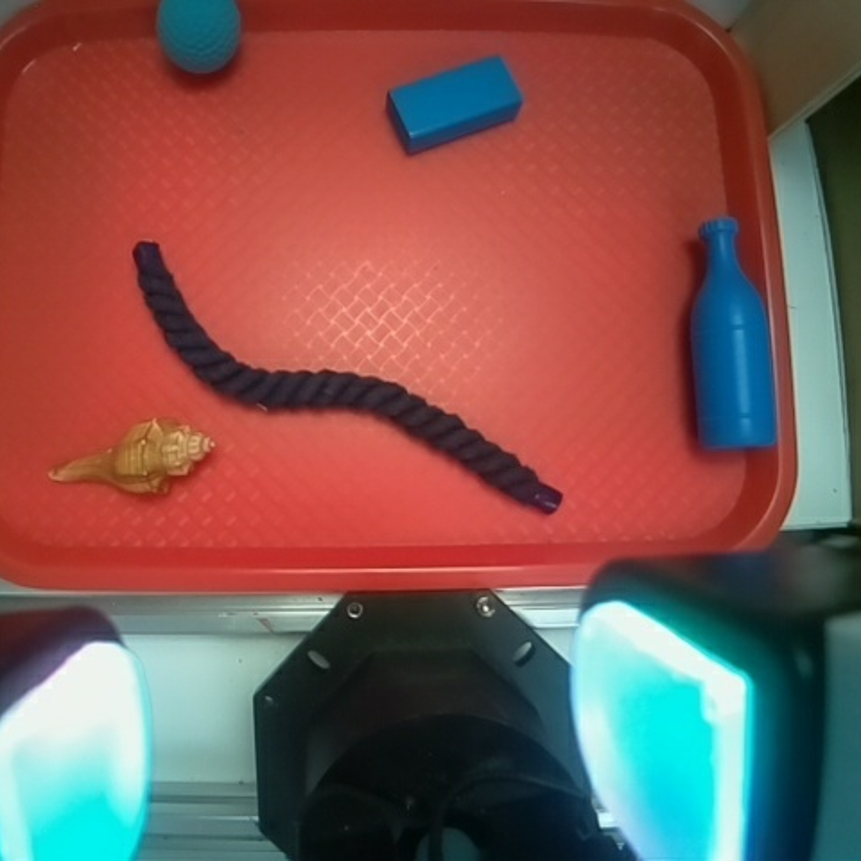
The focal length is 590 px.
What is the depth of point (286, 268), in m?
0.298
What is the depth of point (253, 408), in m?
0.294
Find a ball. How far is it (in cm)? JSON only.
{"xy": [198, 31], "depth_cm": 27.7}
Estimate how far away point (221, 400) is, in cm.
29.4
